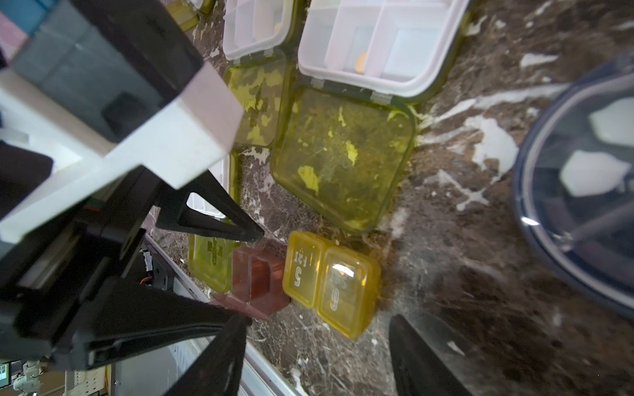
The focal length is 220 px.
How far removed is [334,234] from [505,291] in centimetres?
8.9

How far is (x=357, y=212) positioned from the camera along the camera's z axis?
0.140 metres

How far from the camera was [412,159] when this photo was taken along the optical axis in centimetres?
12.0

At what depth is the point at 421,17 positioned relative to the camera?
10.3 cm

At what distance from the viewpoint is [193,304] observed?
111 millimetres

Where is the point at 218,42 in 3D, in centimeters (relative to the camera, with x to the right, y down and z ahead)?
(-11.3, -16.6, 25.6)

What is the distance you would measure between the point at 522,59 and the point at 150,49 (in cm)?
13.1

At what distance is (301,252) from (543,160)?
0.376ft

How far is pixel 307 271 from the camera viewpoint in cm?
13.5

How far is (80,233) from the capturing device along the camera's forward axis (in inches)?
3.70

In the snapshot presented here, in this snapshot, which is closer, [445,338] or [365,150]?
[445,338]

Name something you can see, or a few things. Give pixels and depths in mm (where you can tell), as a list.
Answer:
- round case [586,164]
- salmon pillbox [260,279]: 181 mm

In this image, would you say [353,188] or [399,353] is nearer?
[399,353]

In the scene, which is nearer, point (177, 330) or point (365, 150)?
point (177, 330)

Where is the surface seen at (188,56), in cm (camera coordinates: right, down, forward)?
(-3.7, -3.9, 6.5)

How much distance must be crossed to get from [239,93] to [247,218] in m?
0.129

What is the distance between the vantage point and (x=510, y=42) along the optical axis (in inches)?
3.72

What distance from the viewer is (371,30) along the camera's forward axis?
123mm
